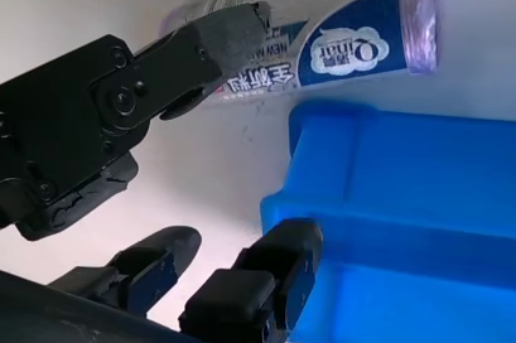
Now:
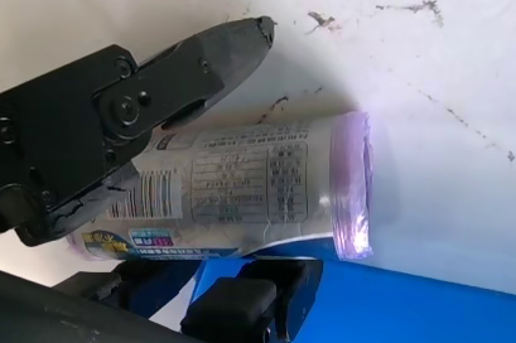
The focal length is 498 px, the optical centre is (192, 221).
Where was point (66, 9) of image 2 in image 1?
out of view
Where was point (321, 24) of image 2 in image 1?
out of view
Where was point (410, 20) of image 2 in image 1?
out of view
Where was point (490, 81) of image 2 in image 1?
out of view
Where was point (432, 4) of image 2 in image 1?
out of view
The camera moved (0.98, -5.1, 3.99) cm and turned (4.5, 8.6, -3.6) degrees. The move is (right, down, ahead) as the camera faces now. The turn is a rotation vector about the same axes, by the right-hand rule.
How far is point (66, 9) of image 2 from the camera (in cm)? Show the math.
Same point in image 1: out of view, so can't triangulate
Depth by eye ≈ 17.9 cm
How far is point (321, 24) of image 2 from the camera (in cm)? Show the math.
Same point in image 1: out of view, so can't triangulate
Depth by eye ≈ 15.8 cm
